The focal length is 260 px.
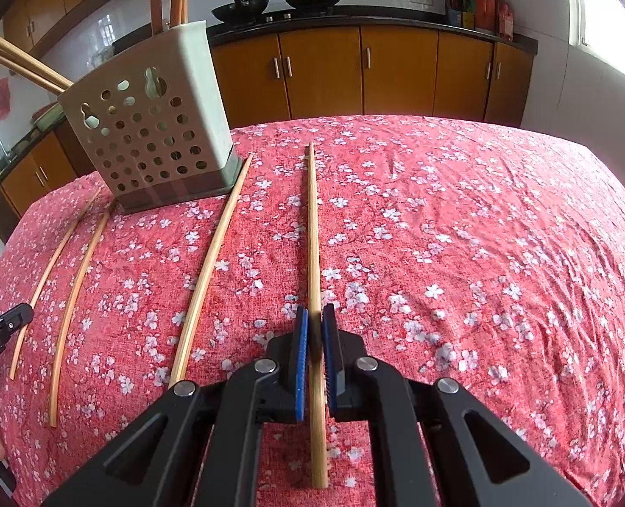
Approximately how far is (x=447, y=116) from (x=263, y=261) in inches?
62.30

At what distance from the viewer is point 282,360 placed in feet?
0.285

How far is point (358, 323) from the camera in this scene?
12.9 cm

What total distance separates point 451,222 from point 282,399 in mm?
160

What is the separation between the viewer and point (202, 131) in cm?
16.6

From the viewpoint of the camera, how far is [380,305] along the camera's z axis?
13.4 centimetres

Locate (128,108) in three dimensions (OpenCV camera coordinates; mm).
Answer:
(-136, -106, 135)

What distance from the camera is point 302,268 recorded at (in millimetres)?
154

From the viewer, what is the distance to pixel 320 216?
0.596 feet

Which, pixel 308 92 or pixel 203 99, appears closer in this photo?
pixel 203 99

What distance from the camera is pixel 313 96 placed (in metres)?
1.146

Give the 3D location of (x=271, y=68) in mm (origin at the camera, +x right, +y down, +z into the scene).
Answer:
(-197, -875, 1006)

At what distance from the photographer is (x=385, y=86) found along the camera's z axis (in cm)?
111.2

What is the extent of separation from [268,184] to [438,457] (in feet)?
0.697

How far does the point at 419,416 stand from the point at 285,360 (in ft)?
0.163

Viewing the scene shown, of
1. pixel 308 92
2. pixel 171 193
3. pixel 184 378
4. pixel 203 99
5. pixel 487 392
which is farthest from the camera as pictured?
pixel 308 92

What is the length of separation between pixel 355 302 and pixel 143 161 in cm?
19.8

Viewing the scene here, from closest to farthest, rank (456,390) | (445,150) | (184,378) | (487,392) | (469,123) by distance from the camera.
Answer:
(456,390) → (487,392) → (184,378) → (445,150) → (469,123)

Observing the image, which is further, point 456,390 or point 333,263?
point 333,263

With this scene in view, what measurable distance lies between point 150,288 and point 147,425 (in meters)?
0.125

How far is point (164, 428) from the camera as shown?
0.053 metres

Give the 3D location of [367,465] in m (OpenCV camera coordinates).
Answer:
(0.023, 0.092, 0.084)

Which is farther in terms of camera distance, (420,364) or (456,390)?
(420,364)
